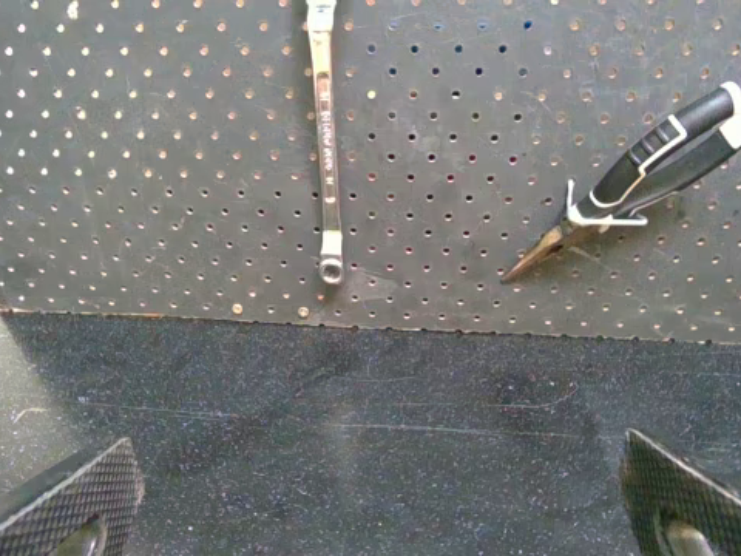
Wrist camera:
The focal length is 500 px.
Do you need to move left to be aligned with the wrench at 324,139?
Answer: yes
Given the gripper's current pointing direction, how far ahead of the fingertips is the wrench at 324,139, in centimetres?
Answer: Something like 25.0 cm.
